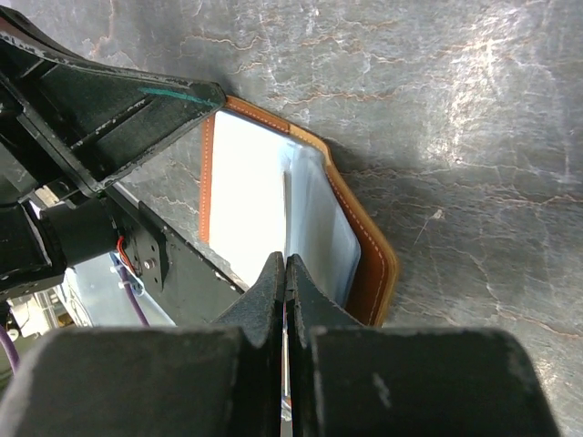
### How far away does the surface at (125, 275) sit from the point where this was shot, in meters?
Its depth is about 0.446 m.

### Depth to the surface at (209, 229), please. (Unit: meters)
Somewhere near 0.245 m.

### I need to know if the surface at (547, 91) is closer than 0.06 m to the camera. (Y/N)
N

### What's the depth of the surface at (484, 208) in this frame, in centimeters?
It's roughly 12.5 cm from the lens.

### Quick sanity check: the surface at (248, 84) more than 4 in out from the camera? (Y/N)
Y

